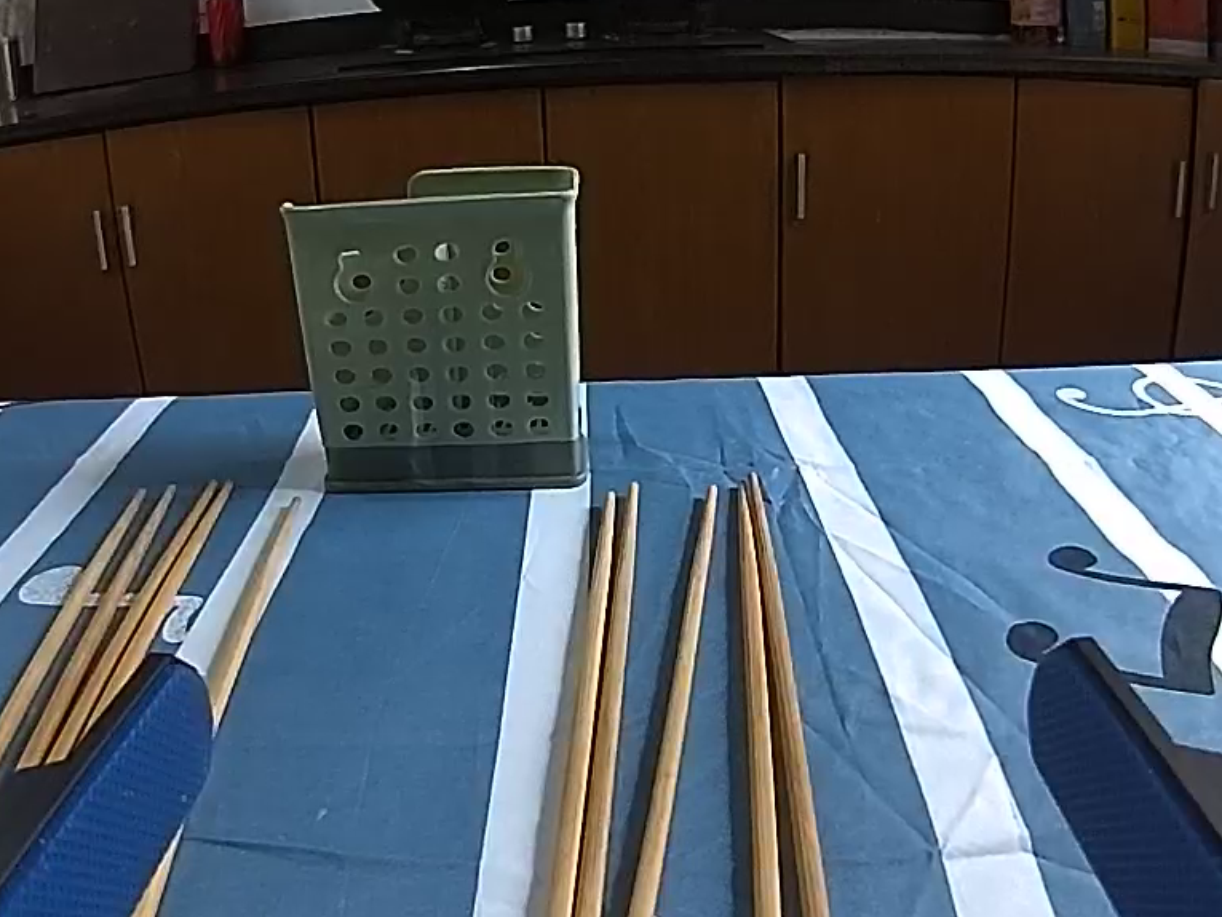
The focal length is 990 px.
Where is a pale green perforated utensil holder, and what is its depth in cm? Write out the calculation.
Location: (443, 297)
Edges: (301, 335), (578, 325)
Size in pixels = √((578 − 301)² + (335 − 325)²) = 277 px
True size ≈ 13.0 cm
Distance = focal length × true size / size in pixels = 990 × 13.0 / 277 = 46.5 cm
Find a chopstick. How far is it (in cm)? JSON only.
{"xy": [700, 558], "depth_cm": 40.4}
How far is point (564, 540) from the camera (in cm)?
42.9
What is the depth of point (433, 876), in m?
0.252
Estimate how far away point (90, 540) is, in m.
0.428
